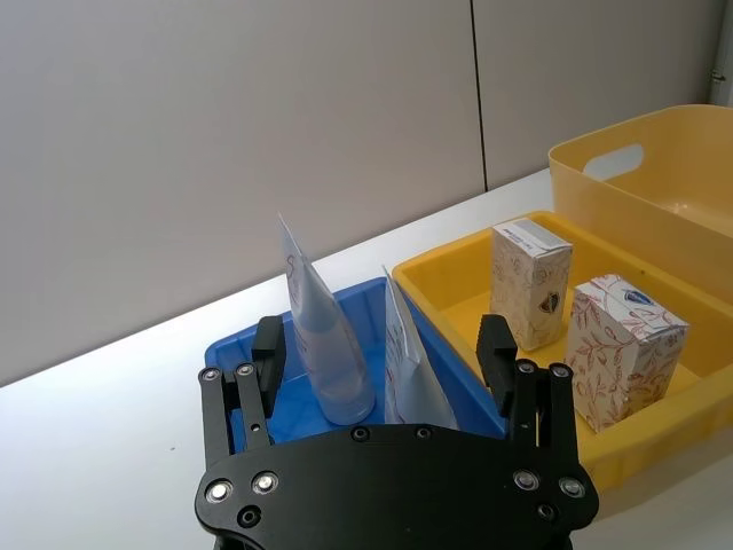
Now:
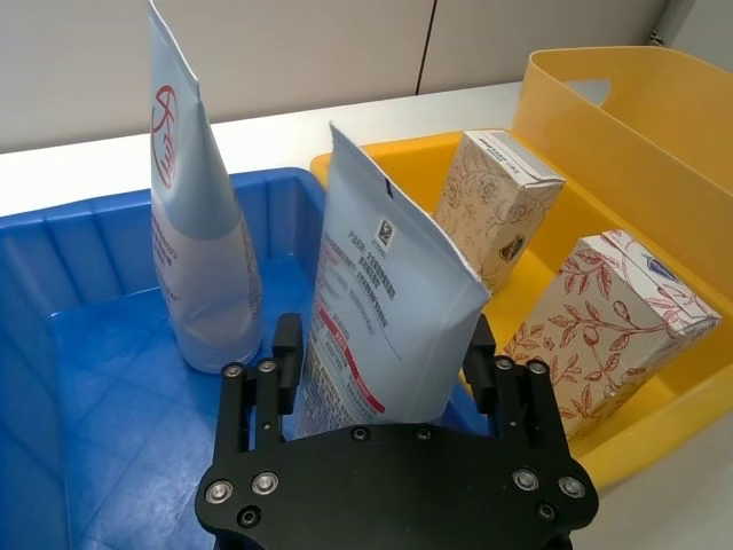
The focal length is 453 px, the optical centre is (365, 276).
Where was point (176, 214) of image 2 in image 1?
[304, 321]
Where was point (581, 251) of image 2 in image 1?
[577, 296]
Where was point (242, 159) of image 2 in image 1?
[353, 276]
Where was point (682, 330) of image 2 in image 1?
[645, 339]
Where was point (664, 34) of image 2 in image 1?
[723, 72]
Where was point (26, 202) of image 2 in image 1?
[224, 332]
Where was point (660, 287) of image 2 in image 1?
[632, 311]
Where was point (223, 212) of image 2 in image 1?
[328, 315]
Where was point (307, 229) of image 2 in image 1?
hidden
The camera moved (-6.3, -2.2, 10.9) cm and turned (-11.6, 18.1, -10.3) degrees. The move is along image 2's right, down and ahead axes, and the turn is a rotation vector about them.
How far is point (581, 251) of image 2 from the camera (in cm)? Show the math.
Match in image 1: (577, 296)
Lens distortion: small
With the camera's turn undone = (577, 296) rotated by (11.6, -18.1, 10.3) degrees = (423, 228)
Disparity in x = 423 - 581 = -158 px
Pixels from centre = 423 - 365 = 58 px
Depth = (focal length * move right - pixels from centre * move ahead) / disparity = (453 * (-6.3) - 58 * 10.9) / (-158) = (-2853.9 - 632.2) / (-158) = -3486.1 / (-158) = 22.1 cm
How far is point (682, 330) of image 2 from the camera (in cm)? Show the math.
Match in image 1: (645, 339)
Lens distortion: small
With the camera's turn undone = (645, 339) rotated by (11.6, -18.1, 10.3) degrees = (467, 275)
Disparity in x = 467 - 682 = -215 px
Pixels from centre = 467 - 365 = 102 px
Depth = (focal length * move right - pixels from centre * move ahead) / disparity = (453 * (-6.3) - 102 * 10.9) / (-215) = (-2853.9 - 1111.8) / (-215) = -3965.7 / (-215) = 18.4 cm
